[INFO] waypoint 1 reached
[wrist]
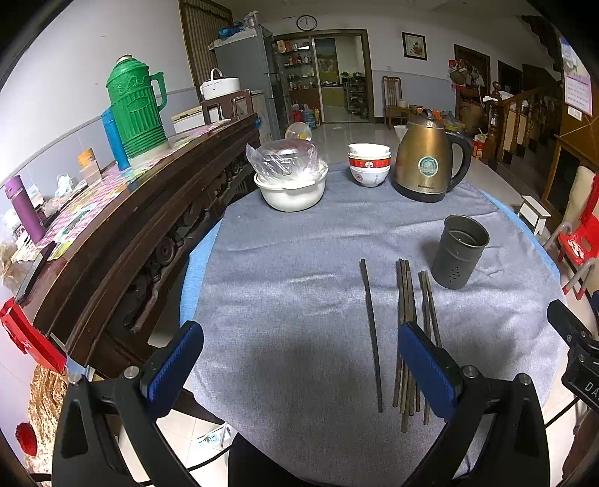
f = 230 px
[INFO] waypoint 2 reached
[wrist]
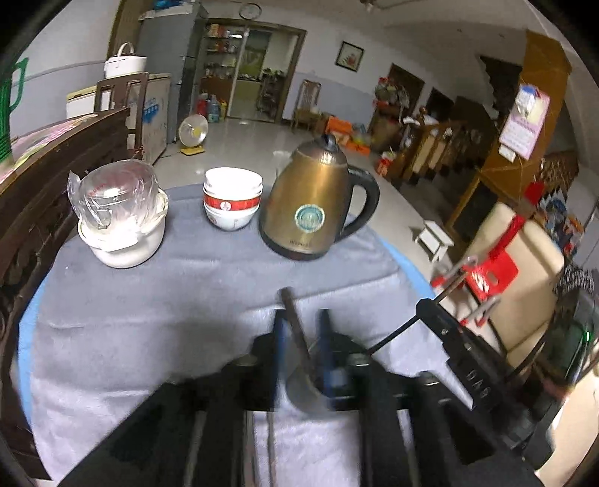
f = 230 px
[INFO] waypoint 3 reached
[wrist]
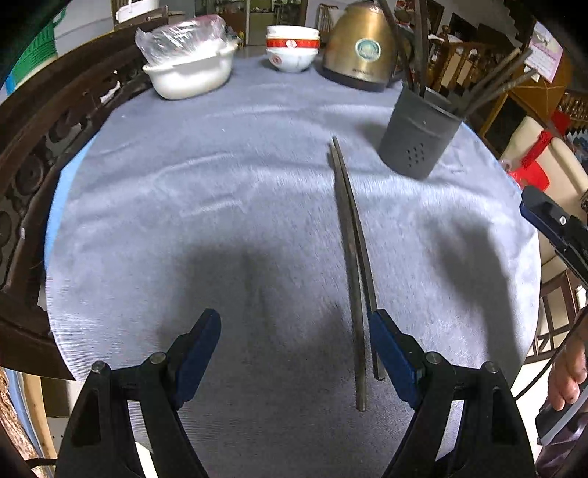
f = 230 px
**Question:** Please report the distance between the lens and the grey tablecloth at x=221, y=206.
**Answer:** Depth: 195 millimeters.

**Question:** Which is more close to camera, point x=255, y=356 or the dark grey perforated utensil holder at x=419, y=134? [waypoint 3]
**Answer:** Point x=255, y=356 is closer to the camera.

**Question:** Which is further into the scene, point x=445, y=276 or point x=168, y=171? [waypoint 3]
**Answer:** Point x=168, y=171, by depth.

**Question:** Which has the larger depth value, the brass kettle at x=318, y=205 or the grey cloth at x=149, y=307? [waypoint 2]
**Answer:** The brass kettle.

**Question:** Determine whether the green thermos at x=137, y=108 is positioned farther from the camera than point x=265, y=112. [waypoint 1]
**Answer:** No.

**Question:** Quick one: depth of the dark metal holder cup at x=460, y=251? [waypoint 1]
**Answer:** I'd say 281 millimeters.

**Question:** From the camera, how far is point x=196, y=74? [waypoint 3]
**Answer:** Its depth is about 268 millimeters.

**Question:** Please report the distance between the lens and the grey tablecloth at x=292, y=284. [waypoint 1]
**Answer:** Somewhere near 388 millimeters.

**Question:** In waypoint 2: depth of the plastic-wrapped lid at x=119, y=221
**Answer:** The camera is 267 millimeters from the plastic-wrapped lid at x=119, y=221.

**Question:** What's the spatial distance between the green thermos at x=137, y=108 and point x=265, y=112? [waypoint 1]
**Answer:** 2274 millimeters or so.

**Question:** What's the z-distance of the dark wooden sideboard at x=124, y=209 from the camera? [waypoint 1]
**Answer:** Depth: 296 millimeters.

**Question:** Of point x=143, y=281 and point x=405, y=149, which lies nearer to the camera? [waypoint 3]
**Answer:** I'd say point x=143, y=281.

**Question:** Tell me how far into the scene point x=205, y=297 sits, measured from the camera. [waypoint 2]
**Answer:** About 342 millimeters.

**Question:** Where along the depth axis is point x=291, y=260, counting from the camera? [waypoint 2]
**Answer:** 458 millimeters, roughly.

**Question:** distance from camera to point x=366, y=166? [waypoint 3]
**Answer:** Close to 241 millimeters.

